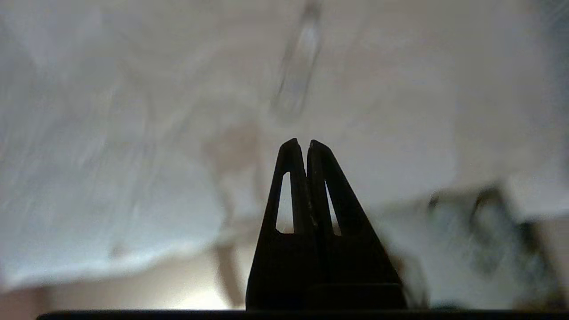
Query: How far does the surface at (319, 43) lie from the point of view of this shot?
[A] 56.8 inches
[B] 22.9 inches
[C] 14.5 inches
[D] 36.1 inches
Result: [B] 22.9 inches
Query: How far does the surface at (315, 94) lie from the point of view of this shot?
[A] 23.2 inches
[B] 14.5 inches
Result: [A] 23.2 inches
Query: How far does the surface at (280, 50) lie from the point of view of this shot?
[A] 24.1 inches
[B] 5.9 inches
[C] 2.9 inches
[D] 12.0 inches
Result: [A] 24.1 inches
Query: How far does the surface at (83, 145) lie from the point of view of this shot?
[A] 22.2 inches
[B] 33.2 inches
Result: [B] 33.2 inches
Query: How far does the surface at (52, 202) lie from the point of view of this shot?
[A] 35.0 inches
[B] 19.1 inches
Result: [A] 35.0 inches
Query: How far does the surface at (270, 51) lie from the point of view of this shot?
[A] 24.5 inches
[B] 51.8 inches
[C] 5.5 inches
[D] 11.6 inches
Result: [A] 24.5 inches
